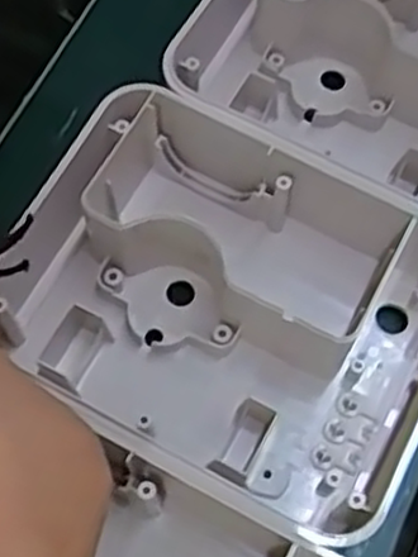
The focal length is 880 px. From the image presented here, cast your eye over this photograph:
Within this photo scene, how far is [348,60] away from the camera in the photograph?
310 millimetres

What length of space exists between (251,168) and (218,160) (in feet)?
0.044

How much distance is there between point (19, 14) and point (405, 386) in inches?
15.48

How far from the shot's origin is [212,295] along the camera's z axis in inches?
11.12

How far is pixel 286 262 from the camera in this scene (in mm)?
295

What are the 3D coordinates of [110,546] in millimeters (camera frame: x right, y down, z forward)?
(-28, 76, 252)

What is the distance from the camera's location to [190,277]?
28.4cm

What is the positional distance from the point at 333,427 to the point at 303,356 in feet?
0.078

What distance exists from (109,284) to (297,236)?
6.5 centimetres

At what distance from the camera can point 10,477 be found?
0.179 meters

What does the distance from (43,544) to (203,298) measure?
120 millimetres

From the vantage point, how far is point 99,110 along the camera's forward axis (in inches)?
11.04

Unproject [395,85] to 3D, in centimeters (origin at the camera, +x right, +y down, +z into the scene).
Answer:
(6.5, -6.7, 30.2)

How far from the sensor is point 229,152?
275mm

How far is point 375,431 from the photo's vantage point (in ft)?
0.874

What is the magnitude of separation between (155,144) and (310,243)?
6.1 cm

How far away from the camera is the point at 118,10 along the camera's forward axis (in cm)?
44.0

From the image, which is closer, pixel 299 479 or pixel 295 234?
pixel 299 479

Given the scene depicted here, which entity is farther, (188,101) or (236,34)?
(236,34)

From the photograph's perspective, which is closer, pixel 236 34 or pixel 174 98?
pixel 174 98

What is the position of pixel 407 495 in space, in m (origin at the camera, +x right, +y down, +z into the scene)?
(0.060, 0.066, 0.266)
